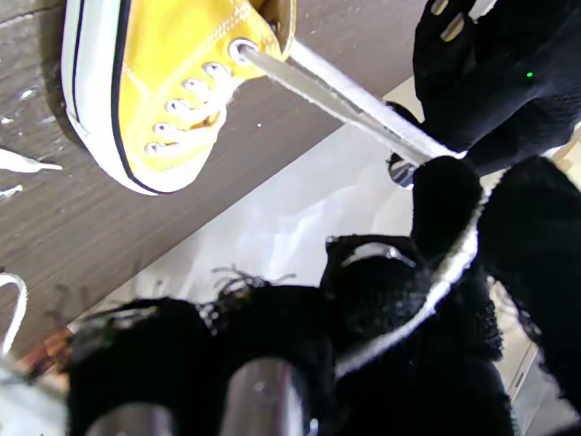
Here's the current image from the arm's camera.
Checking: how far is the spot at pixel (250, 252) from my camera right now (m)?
about 0.591 m
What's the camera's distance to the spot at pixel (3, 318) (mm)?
about 362 mm
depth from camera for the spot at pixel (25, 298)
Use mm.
about 363 mm
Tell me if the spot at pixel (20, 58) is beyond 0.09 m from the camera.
yes
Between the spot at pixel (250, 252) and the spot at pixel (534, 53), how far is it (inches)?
about 18.7 in
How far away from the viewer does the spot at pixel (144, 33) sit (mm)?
about 178 mm
